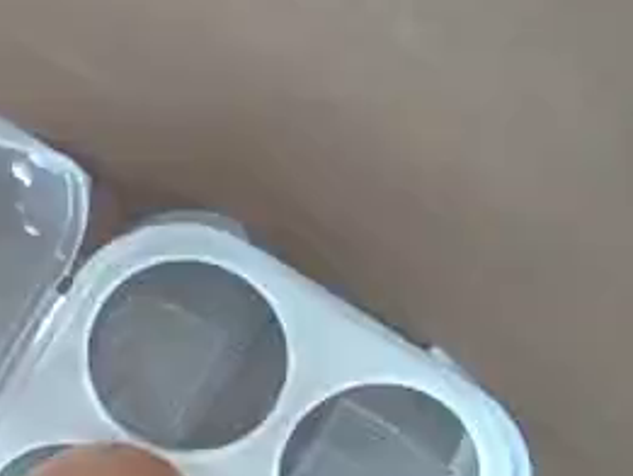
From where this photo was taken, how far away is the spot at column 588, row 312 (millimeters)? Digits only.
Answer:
226
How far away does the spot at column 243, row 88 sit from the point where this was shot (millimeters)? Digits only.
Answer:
210
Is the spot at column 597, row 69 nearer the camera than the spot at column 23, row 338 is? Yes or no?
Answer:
No.
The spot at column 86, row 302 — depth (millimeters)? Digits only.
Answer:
183
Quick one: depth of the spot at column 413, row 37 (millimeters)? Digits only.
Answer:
211
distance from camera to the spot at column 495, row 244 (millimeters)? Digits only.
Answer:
221
